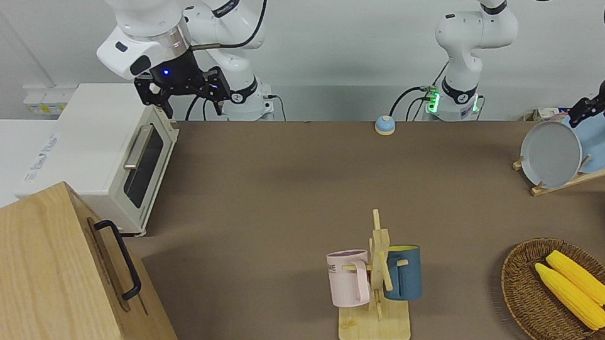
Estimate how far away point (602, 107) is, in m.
0.868
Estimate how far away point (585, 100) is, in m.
0.855
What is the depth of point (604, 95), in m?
0.830
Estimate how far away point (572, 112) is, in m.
0.896
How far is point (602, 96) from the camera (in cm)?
83.8
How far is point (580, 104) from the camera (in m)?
0.865
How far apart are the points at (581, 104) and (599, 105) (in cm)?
3.9
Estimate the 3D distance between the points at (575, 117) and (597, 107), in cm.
4.5
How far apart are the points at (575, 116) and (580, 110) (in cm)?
2.8
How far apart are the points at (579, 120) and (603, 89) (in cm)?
9.3
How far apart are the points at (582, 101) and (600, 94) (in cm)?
3.6
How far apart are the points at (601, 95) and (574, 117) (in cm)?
7.1
